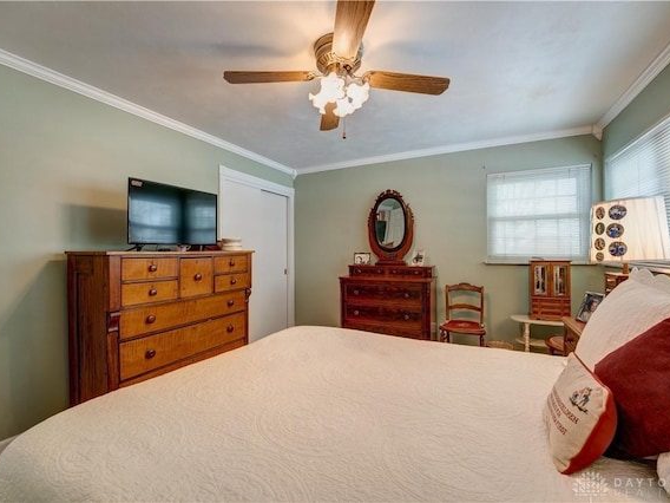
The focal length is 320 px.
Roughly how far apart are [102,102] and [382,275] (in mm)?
2972

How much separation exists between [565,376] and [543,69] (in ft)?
6.56

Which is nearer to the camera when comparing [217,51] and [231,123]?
[217,51]

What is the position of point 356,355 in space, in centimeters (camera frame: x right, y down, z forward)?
(11, 53, 161)

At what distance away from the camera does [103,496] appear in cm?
67

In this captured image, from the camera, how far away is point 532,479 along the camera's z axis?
0.74 m

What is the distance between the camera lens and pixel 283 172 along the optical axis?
14.2 feet

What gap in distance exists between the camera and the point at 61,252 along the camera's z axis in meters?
2.12

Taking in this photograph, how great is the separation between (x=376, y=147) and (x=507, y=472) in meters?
3.28

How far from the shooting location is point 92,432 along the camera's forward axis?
892 millimetres

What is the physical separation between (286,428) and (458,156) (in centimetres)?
346

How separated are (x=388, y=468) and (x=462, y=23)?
198 cm

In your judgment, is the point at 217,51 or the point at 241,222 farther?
the point at 241,222

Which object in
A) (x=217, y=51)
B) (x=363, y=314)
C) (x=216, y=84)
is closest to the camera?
(x=217, y=51)

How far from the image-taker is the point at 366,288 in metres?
3.57

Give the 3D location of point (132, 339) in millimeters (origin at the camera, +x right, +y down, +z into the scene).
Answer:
(-1285, 557, 1979)

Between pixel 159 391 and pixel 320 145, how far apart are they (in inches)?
116

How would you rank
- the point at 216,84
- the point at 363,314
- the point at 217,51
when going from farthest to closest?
the point at 363,314 → the point at 216,84 → the point at 217,51

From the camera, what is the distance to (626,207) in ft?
6.15

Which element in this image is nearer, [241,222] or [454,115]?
[454,115]

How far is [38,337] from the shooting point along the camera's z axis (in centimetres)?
201

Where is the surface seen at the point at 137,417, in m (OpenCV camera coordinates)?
(-0.62, 0.52, 0.98)

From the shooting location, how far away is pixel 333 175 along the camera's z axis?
4.29 metres
